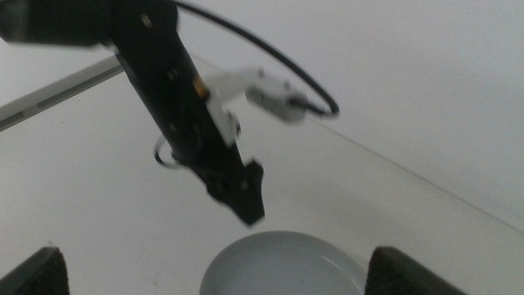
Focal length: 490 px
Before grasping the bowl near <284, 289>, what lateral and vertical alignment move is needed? Right by 92 millimetres, down by 250 millimetres.
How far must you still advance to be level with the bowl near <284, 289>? 347 millimetres.
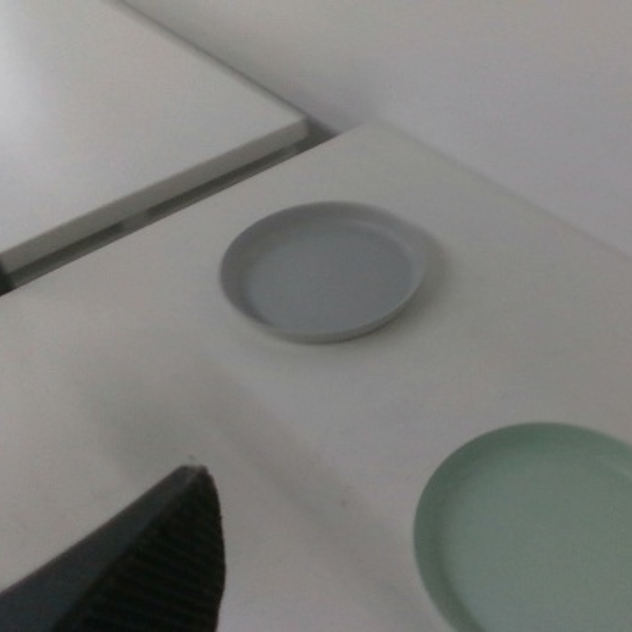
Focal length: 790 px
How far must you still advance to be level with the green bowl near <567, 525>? 350 millimetres.
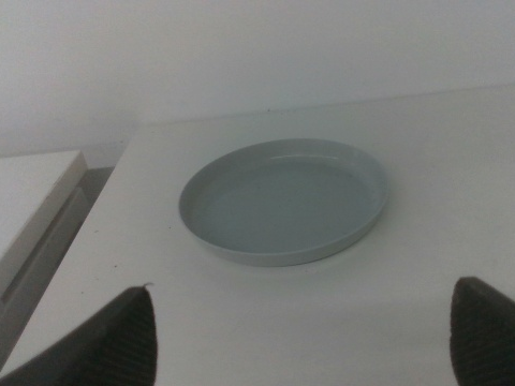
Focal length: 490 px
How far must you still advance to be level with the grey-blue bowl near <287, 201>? 305 millimetres.
